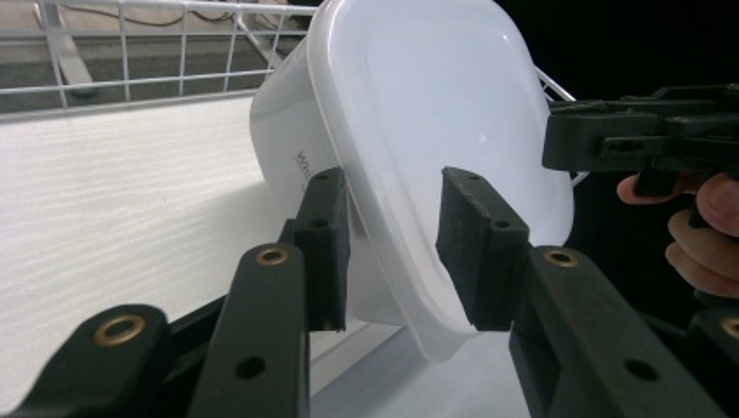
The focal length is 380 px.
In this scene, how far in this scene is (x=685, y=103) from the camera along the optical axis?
0.183 metres

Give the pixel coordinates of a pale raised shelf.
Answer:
(131, 201)

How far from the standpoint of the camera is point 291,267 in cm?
7.2

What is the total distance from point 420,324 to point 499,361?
32.3 cm

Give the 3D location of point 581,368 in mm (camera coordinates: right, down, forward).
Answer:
(30, 23, 54)

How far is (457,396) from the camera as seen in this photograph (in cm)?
37.7

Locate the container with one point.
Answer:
(419, 148)

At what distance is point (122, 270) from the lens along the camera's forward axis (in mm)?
314

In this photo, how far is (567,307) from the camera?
62 millimetres

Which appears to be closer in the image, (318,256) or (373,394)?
(318,256)

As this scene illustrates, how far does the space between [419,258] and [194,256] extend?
0.268 meters

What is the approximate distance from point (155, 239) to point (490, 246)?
1.117 feet

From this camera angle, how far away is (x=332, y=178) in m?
0.114

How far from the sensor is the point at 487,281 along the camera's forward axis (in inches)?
3.36

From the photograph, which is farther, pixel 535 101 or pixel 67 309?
pixel 67 309

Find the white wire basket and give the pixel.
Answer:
[121, 44]

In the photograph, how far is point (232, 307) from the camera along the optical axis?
0.061 m

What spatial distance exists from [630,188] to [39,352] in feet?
1.340

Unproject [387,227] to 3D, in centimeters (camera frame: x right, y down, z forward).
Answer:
(0.7, 0.7, 14.4)

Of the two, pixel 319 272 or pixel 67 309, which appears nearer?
pixel 319 272
